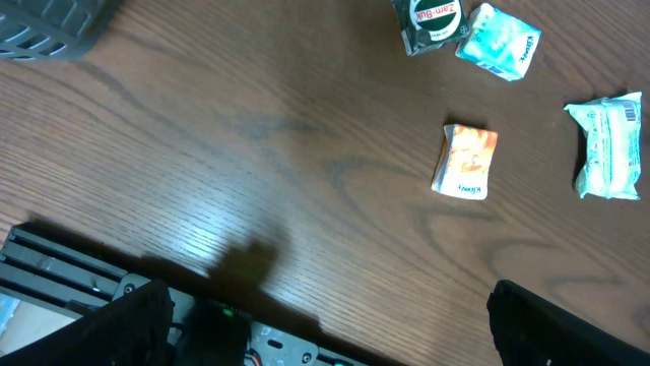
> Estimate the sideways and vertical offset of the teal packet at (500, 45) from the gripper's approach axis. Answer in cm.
right: 17.8; up: 5.2
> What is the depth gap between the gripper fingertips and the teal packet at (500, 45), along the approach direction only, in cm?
29.6
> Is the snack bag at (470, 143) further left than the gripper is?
no
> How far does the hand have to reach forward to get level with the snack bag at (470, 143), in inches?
9.8
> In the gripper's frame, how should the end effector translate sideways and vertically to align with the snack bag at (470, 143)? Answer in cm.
right: 14.7; down: 3.9
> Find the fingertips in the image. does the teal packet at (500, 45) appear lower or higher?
higher
